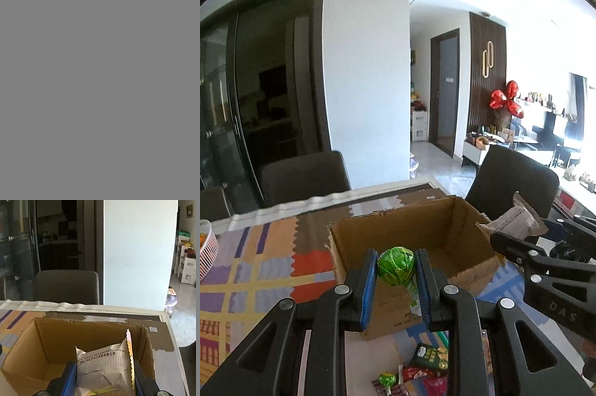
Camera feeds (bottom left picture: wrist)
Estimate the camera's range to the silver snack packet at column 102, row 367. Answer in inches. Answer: 3.7
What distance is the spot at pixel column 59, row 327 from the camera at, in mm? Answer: 313
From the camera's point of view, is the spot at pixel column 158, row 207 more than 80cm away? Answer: Yes
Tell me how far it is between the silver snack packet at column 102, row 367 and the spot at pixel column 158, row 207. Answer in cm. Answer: 133.9
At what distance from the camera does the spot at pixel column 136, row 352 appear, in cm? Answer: 31.3
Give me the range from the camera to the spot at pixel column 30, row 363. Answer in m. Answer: 0.284
